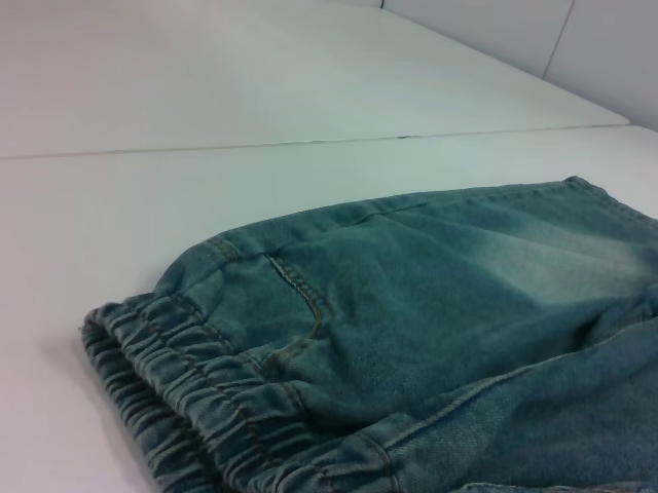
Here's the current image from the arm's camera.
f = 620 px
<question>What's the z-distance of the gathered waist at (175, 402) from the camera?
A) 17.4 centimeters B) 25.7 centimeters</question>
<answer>B)</answer>
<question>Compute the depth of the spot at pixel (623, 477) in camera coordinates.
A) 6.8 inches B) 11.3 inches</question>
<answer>B)</answer>
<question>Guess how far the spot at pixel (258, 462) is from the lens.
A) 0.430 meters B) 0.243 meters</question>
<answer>B)</answer>
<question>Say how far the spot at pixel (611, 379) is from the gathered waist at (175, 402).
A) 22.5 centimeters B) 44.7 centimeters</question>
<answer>A)</answer>
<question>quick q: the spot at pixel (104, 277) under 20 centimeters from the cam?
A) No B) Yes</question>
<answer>A)</answer>
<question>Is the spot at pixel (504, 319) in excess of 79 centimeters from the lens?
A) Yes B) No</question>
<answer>B)</answer>
